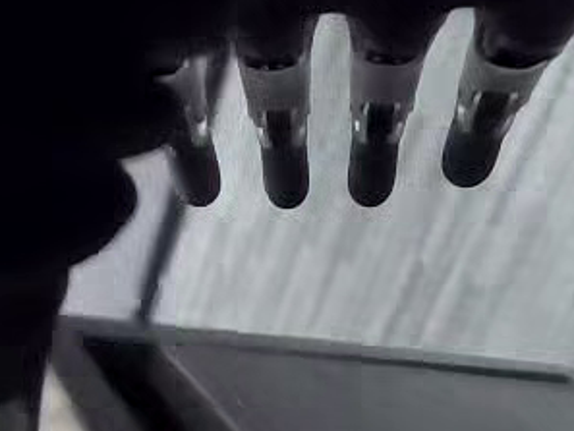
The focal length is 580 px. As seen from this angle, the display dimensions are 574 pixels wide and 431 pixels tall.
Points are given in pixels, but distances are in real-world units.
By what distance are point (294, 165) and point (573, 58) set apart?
28.00 inches

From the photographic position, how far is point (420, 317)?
83.3cm

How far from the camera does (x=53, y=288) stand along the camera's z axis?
0.06 m

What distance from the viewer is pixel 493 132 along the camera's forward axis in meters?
0.16

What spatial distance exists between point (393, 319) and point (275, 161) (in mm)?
741

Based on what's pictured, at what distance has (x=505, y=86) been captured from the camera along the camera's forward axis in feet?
0.45

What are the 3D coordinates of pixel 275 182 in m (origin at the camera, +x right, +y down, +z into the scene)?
(-0.003, -0.009, 0.169)

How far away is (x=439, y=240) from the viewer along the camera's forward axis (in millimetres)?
842

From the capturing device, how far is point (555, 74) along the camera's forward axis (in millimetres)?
776

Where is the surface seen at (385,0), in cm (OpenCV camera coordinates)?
(1.1, -2.3, 7.2)

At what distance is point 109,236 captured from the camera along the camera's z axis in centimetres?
6.3

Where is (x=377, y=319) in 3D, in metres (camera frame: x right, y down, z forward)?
(0.140, 0.159, 0.886)

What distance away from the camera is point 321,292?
38.30 inches

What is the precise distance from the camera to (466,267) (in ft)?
2.62

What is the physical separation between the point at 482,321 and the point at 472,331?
0.02 m
